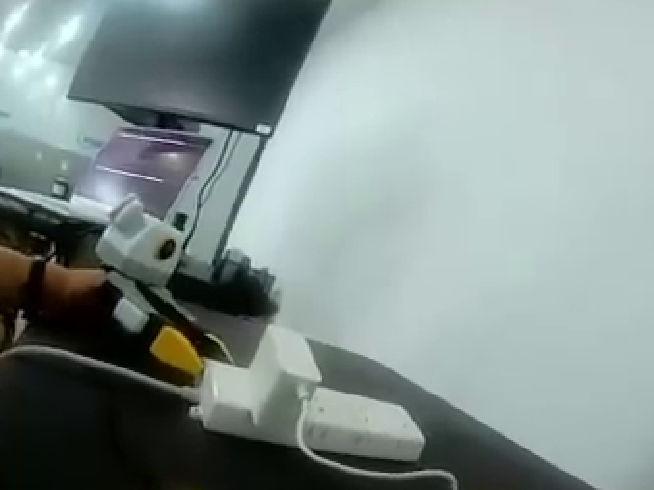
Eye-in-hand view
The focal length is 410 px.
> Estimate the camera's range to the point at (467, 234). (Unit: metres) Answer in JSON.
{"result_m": 0.861}
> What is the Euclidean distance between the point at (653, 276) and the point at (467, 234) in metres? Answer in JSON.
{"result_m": 0.437}
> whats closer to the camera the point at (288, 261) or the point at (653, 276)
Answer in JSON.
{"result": "point at (653, 276)"}
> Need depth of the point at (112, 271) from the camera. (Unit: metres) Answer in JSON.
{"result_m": 0.355}
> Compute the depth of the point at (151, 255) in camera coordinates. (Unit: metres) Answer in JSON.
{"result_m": 0.369}
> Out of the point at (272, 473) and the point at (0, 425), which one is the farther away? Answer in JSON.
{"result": "point at (272, 473)"}
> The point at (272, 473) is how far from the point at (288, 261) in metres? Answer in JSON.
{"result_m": 1.462}
